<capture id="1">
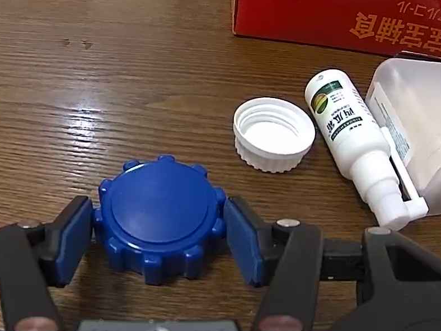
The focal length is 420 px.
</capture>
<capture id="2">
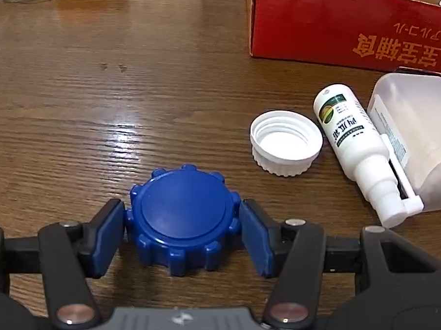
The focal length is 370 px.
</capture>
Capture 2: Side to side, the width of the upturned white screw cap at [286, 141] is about 4.1 cm.
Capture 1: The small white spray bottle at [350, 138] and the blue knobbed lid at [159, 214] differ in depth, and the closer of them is the blue knobbed lid.
